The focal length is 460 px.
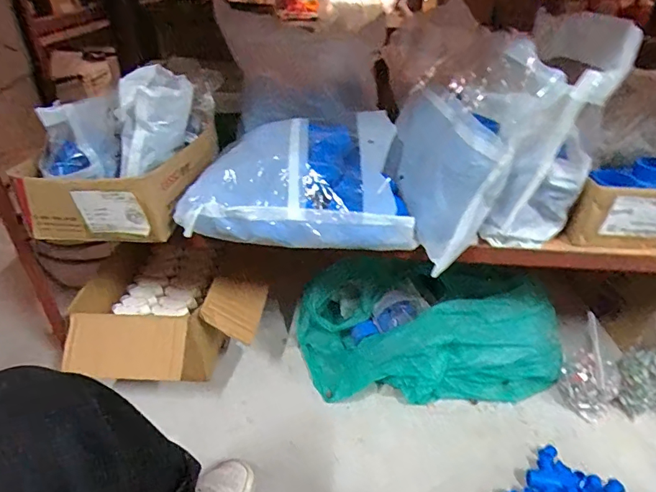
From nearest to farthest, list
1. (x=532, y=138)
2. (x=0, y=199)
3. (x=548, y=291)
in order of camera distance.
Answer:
(x=532, y=138) < (x=0, y=199) < (x=548, y=291)

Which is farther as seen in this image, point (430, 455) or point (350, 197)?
point (430, 455)

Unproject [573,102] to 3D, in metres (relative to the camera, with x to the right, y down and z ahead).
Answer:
(0.273, -0.160, 0.515)

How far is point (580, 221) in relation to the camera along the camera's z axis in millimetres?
646

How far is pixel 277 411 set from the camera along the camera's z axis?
31.55 inches

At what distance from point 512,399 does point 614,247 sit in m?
0.34

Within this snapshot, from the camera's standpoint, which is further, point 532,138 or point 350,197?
point 350,197

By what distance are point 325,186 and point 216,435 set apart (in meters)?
0.43

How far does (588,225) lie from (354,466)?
0.50m

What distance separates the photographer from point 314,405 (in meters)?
0.82

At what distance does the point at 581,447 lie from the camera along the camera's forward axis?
0.75 m

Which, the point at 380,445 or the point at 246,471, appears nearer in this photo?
the point at 246,471

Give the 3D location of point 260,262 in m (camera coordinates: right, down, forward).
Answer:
(-0.148, 0.036, 1.017)

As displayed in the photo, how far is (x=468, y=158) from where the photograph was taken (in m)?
0.57

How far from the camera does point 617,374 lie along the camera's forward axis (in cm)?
80.2

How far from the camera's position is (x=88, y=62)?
4.600 ft

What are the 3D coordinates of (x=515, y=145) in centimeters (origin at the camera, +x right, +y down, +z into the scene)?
(23.2, -12.4, 57.2)

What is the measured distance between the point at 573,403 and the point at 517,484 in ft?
0.67

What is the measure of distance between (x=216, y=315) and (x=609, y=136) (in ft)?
2.30

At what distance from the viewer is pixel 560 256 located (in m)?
0.67

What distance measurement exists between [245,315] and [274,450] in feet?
0.74

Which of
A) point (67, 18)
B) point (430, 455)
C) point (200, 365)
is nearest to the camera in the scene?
point (430, 455)

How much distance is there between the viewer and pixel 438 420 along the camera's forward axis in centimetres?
80.9
